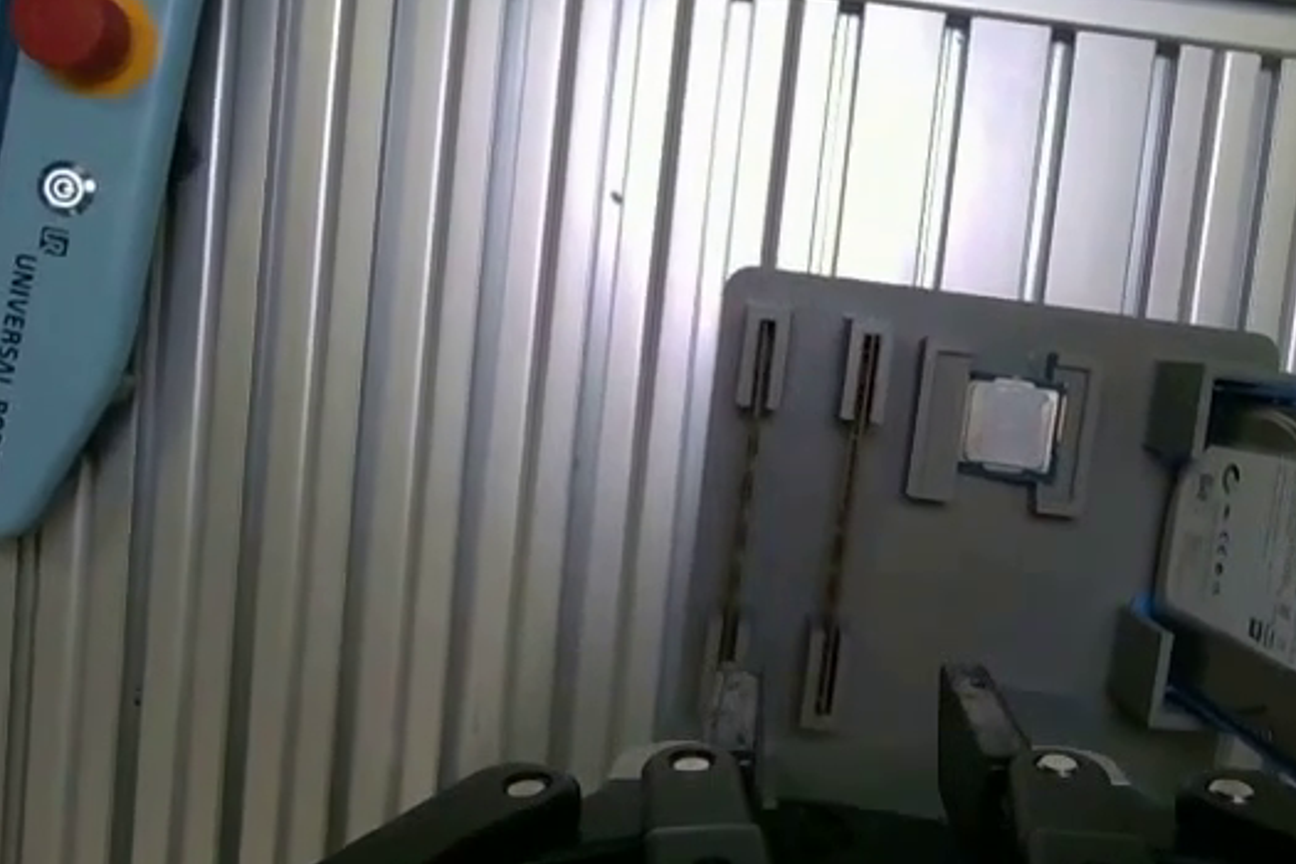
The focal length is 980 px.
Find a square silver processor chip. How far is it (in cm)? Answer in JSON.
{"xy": [1013, 415], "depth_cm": 34.9}
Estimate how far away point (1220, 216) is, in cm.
36.0
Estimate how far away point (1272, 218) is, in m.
0.361
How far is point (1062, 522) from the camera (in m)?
0.360
